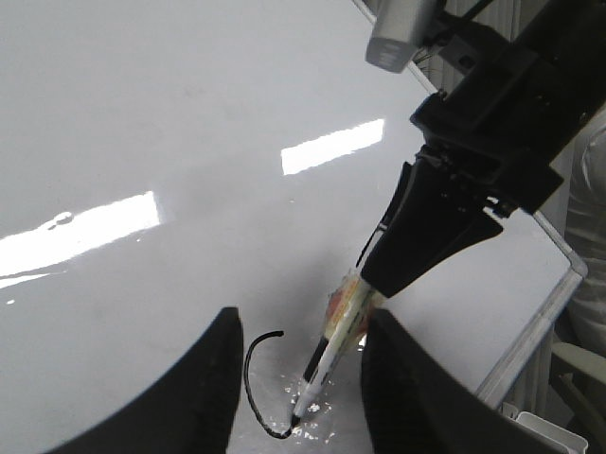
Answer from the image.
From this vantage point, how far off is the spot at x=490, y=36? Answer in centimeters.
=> 22.7
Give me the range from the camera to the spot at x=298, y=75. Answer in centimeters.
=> 47.8
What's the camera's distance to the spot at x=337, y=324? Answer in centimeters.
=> 26.3
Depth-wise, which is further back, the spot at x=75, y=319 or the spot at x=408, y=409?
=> spot at x=75, y=319
